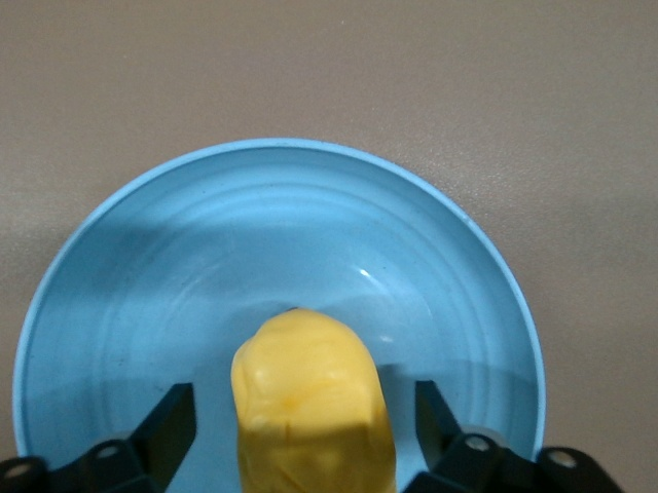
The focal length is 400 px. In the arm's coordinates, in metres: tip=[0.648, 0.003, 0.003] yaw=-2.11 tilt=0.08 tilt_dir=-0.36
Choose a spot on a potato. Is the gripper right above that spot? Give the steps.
Potato: pixel (309, 412)
Going straight down, the gripper lands at: (305, 392)
Error right in the picture: about 0.005 m
Error up in the picture: about 0.013 m, after correcting for the viewing angle (in raw pixels, the point is below the landing spot)
Picture right, in the arm's axes = (cos(yaw), sin(yaw)) = (cos(-2.11), sin(-2.11)) = (-0.513, -0.858)
Picture up, in the arm's axes = (-sin(yaw), cos(yaw)) = (0.858, -0.513)
Move = error right * picture right + error up * picture up = 0.005 * (-0.513, -0.858) + 0.013 * (0.858, -0.513) = (0.009, -0.011) m
New position = tip + move = (0.648, 0.003) + (0.009, -0.011) = (0.657, -0.008) m
Length of the move = sqrt(0.009^2 + (-0.011)^2) = 0.014 m
Lined up (within 0.02 m)? 0.014 < 0.02, so yes
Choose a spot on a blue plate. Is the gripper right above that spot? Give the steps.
Blue plate: pixel (154, 299)
Going straight down, the gripper lands at: (305, 392)
Error right in the picture: about -0.060 m
Error up in the picture: about 0.040 m
Picture right, in the arm's axes = (cos(yaw), sin(yaw)) = (cos(-2.11), sin(-2.11)) = (-0.513, -0.858)
Picture up, in the arm's axes = (-sin(yaw), cos(yaw)) = (0.858, -0.513)
Move = error right * picture right + error up * picture up = -0.060 * (-0.513, -0.858) + 0.040 * (0.858, -0.513) = (0.065, 0.031) m
New position = tip + move = (0.648, 0.003) + (0.065, 0.031) = (0.713, 0.034) m
Length of the move = sqrt(0.065^2 + 0.031^2) = 0.072 m
Lined up (within 0.02 m)? 0.072 >= 0.02, so no
